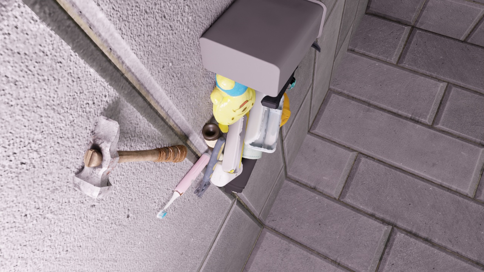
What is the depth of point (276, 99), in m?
1.000
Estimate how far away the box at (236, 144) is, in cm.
100.6
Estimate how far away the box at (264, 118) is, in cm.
100.6
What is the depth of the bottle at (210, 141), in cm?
96.4
